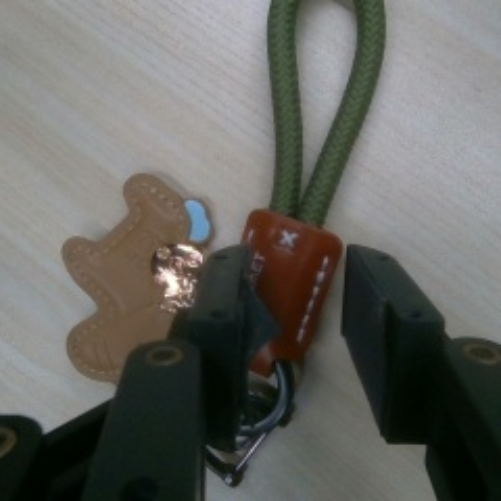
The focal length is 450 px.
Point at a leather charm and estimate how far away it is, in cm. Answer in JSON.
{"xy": [128, 276], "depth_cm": 12.3}
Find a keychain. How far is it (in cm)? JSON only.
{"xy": [289, 276], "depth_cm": 9.9}
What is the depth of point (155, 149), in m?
0.122
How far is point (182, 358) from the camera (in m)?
0.067
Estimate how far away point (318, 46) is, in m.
0.113
